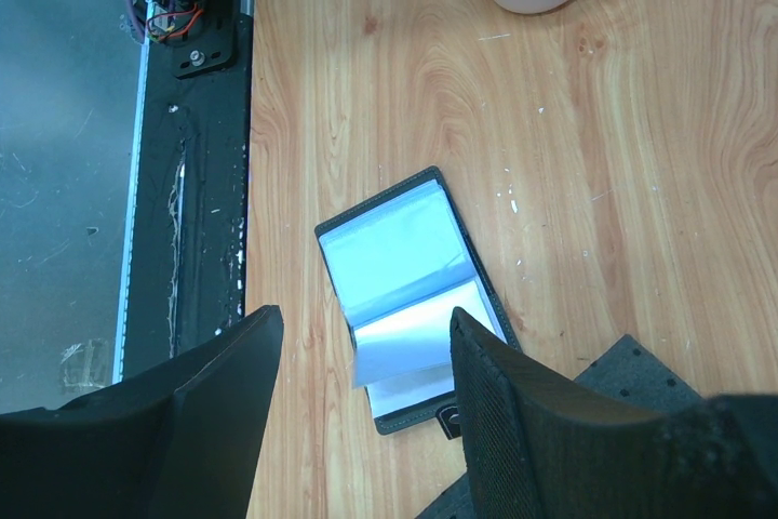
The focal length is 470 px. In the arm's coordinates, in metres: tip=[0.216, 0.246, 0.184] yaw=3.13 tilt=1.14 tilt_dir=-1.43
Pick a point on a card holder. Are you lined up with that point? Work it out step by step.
Card holder: pixel (426, 410)
Spot straight below the gripper: (451, 347)
Error right in the image ≈ -0.015 m
Error up in the image ≈ -0.039 m
Image right, in the arm's axes = (cos(yaw), sin(yaw)) = (cos(3.13), sin(3.13)) = (-1.000, 0.012)
Image up, in the arm's axes = (-sin(yaw), cos(yaw)) = (-0.012, -1.000)
Move = error right * image right + error up * image up = -0.015 * (-1.000, 0.012) + (-0.039) * (-0.012, -1.000) = (0.015, 0.039) m
New position = tip + move = (0.216, 0.246) + (0.015, 0.039) = (0.231, 0.285) m
Length of the move = sqrt(0.015^2 + 0.039^2) = 0.042 m
Lined up (within 0.02 m)? 0.042 >= 0.02, so no
